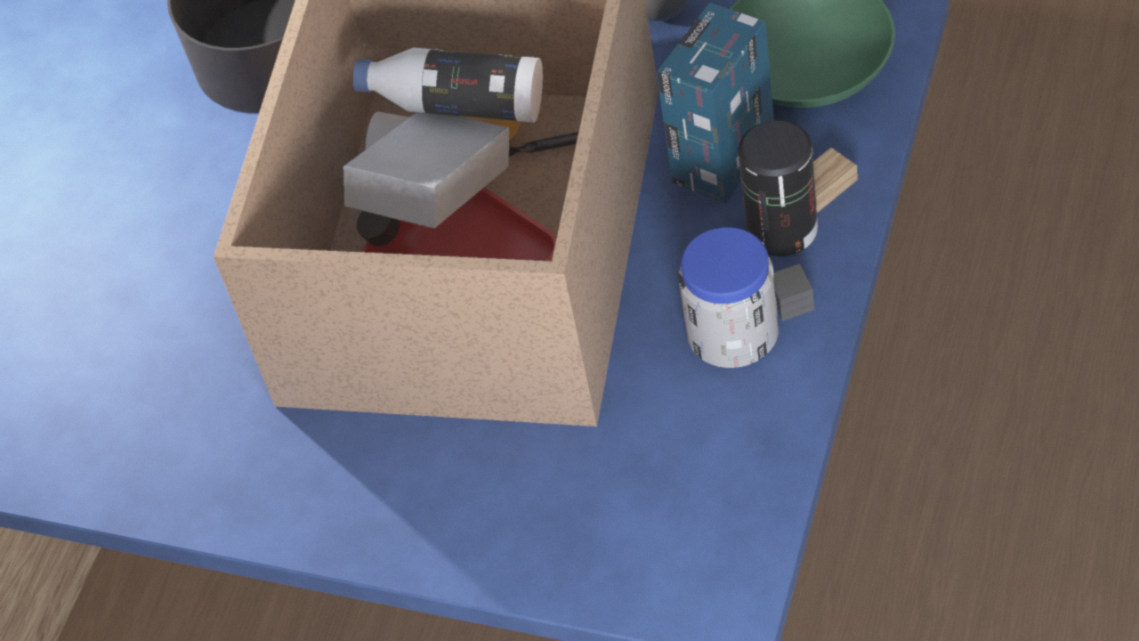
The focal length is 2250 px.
the block near <793, 292> distance from the drill bit near <545, 143> (cm) = 32
the can near <779, 186> depth (cm) = 200
the drill bit depth (cm) = 219
required jaw opening for the can near <779, 186> (cm) = 7
